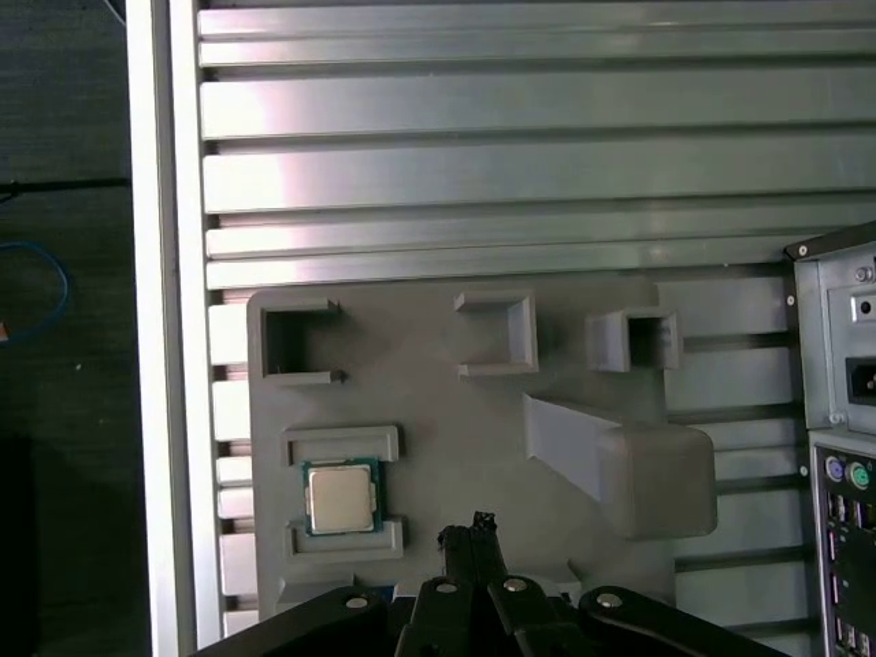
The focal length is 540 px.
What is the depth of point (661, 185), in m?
0.30
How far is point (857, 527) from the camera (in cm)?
26.3
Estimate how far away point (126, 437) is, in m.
1.11
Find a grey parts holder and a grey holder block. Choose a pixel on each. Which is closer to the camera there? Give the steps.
Grey parts holder: at (612, 348), depth: about 26.0 cm
Grey holder block: at (649, 472), depth: about 14.6 cm
Comparison: 14.6 < 26.0
Answer: grey holder block
